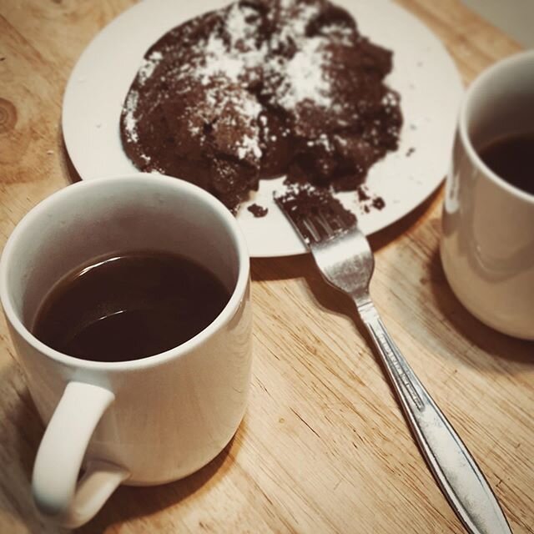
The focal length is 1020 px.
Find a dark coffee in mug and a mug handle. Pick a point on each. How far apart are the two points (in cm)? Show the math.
Dark coffee in mug: pixel (128, 307), depth ≈ 41.0 cm
Mug handle: pixel (70, 458), depth ≈ 33.4 cm
Offset across the image ≈ 4.7 cm
Depth offset = 41.0 − 33.4 = 7.6 cm
Total distance = √(offset across the image² + depth offset²) = √(4.7² + 7.6²) = 8.9 cm
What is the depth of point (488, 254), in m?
0.44
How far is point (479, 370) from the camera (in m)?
0.47
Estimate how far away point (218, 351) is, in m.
0.37
